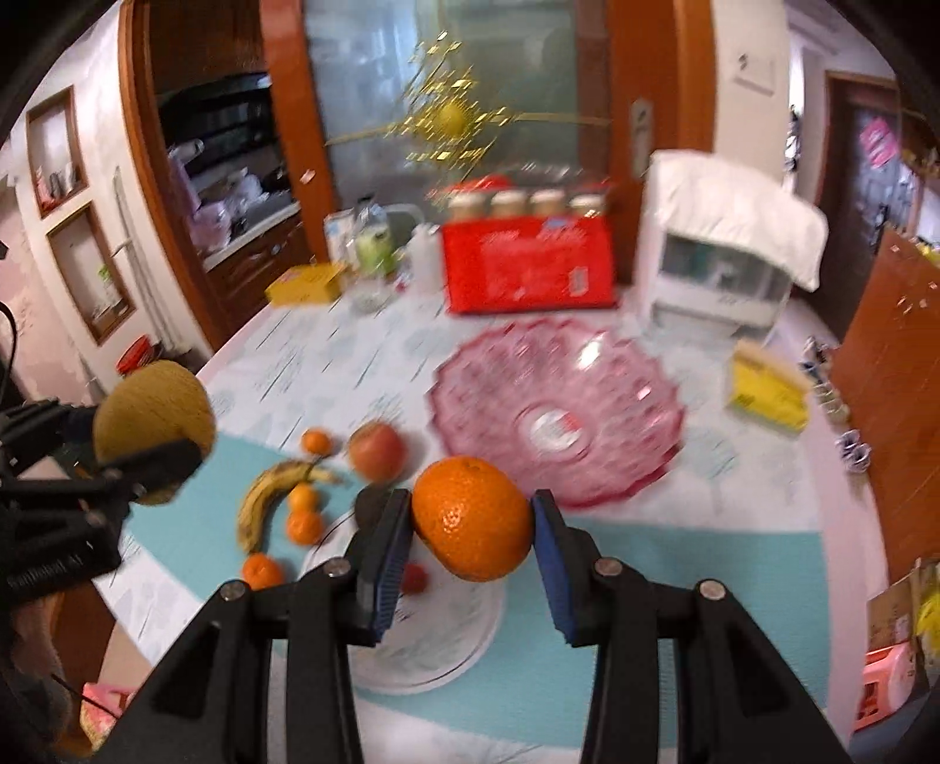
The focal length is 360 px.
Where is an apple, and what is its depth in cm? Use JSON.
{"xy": [376, 449], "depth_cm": 35.8}
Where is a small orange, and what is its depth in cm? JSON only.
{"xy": [471, 515], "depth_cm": 9.7}
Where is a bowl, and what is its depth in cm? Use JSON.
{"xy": [566, 406], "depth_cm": 43.9}
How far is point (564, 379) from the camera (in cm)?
44.9
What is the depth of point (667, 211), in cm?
35.9
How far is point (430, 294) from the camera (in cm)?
66.9
